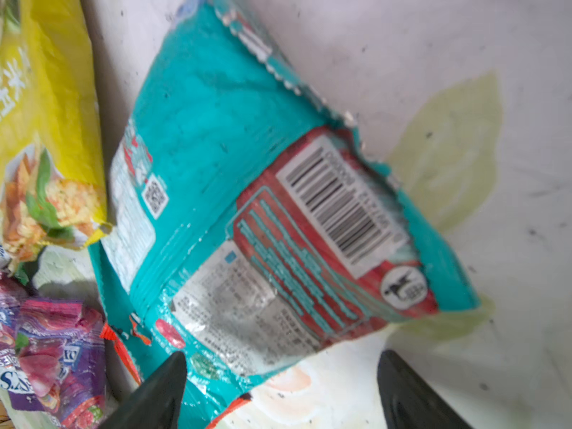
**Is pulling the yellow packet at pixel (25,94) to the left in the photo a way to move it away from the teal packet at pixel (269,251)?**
yes

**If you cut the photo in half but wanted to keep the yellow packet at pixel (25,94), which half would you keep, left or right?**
left

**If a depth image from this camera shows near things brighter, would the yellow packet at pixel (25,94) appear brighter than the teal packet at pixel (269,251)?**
no

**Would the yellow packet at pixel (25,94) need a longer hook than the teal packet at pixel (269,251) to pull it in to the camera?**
yes

